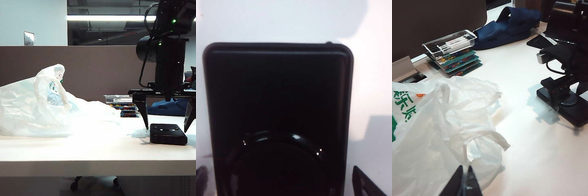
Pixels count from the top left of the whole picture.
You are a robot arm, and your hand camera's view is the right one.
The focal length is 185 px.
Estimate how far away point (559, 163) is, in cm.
34.9
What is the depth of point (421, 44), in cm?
70.7
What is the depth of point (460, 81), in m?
0.49
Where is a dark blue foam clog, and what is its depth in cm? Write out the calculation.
Location: (506, 25)
Edges: (501, 11), (510, 42)
Apparent size = √((510 - 501)² + (42 - 11)²) = 32 px
Physical size ≈ 13.2 cm
Distance from the camera = focal length × physical size / apparent size = 185 × 13.2 / 32 = 76.3 cm
